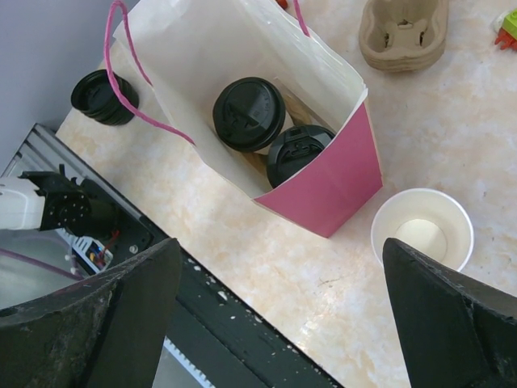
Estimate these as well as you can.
Q: How far must I push the gripper forward so the fingertips line up with the bag seen at column 208, row 42 (centimetres)? Tell me briefly.
A: 28.4 centimetres ahead.
Q: If I'm looking through this camera, how far away is the black lid seen at column 249, row 112 (centimetres)? Tell me briefly.
A: Roughly 40.5 centimetres from the viewpoint.
Q: Would a move to the left bring the gripper in line with the black lid seen at column 249, row 112?
A: Yes
Q: On which side, left or right, of the fingers is the bag seen at column 208, row 42? Answer in a sentence.
A: The answer is left.
